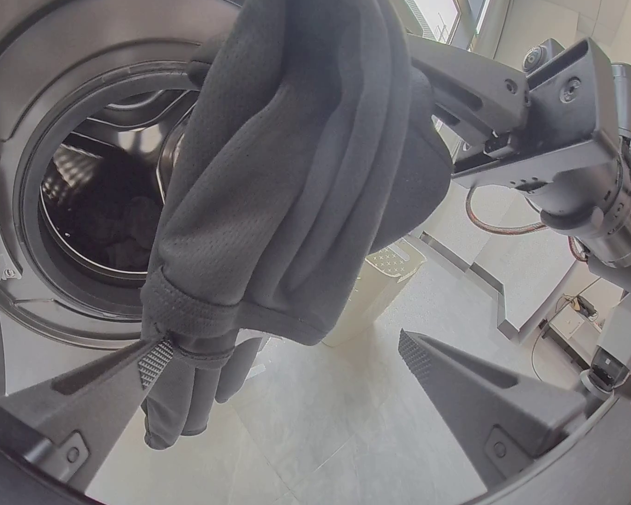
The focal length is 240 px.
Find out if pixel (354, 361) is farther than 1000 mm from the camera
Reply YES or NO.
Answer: NO
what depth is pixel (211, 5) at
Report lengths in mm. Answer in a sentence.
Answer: It's 111 mm away.
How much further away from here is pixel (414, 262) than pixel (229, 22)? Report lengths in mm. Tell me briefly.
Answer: Roughly 786 mm farther from the camera.
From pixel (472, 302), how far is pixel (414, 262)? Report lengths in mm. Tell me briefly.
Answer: Estimated: 1224 mm.
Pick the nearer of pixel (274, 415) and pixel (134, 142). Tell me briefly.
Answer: Pixel (134, 142), I think.
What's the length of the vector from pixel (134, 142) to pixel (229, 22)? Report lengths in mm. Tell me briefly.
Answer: ~345 mm
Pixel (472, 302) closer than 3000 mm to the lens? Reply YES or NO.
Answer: YES
